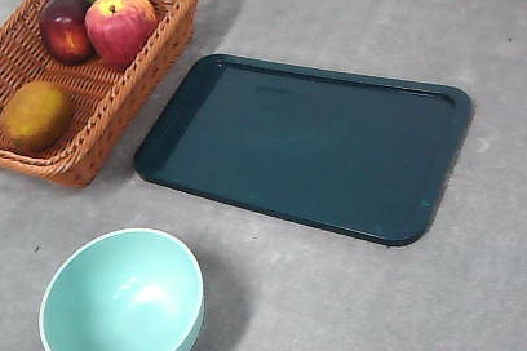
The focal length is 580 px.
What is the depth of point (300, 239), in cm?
46.3
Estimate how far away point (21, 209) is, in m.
0.55
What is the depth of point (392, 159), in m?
0.48
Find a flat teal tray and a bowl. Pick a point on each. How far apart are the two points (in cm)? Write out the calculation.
Flat teal tray: at (309, 145), depth ≈ 50.7 cm
Bowl: at (123, 306), depth ≈ 46.4 cm
Gap in the image plane ≈ 20.7 cm
Depth gap = 50.7 − 46.4 = 4.3 cm
Straight-line distance = √(gap in the image plane² + depth gap²) = √(20.7² + 4.3²) = 21.1 cm
